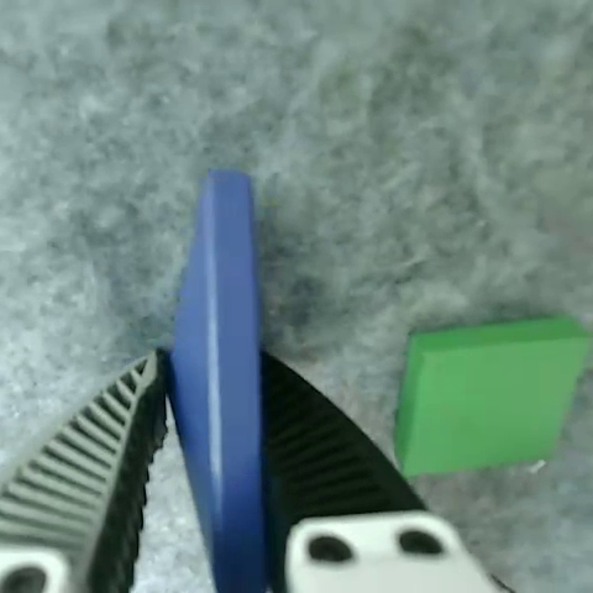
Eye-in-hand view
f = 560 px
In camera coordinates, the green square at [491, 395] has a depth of 4.7 inches.
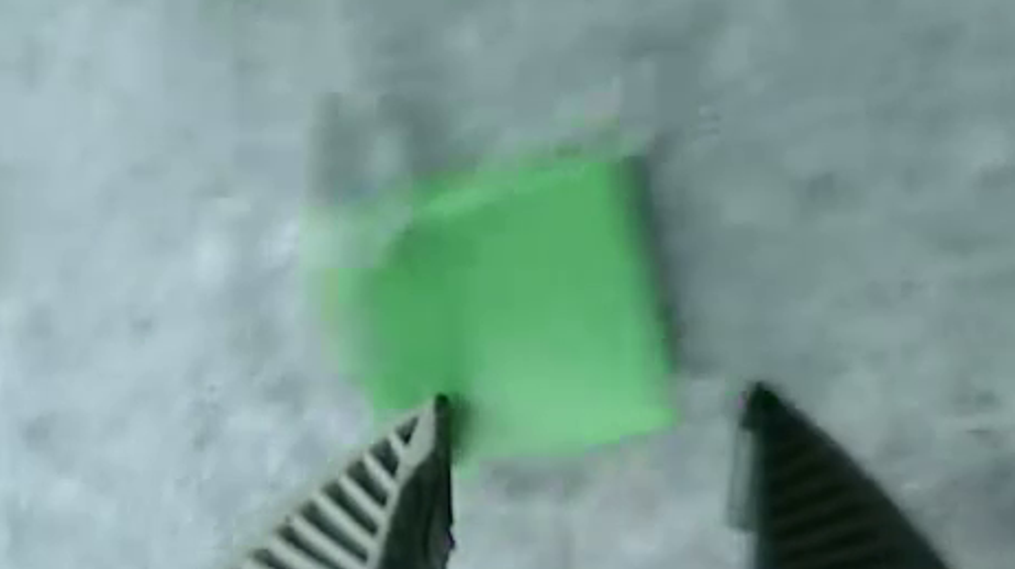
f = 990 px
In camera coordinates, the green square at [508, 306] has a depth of 4.7 inches.
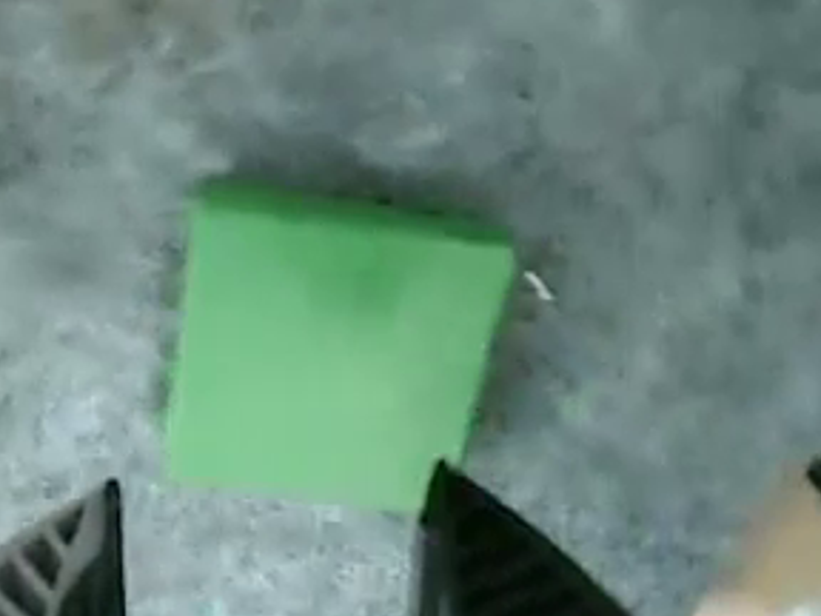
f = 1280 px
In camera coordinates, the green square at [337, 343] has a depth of 5.9 inches.
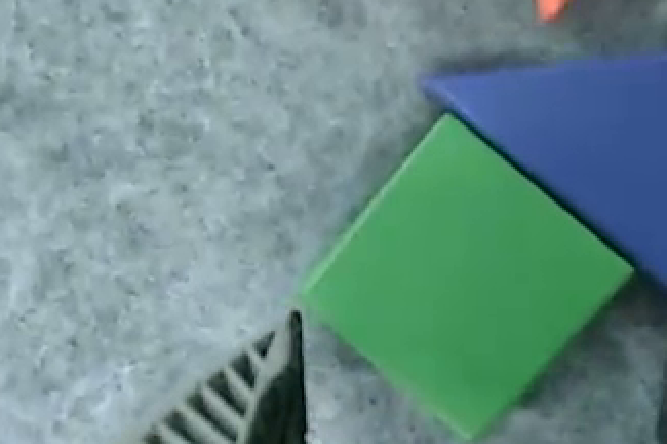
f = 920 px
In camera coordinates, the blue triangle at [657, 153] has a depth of 5.2 inches.
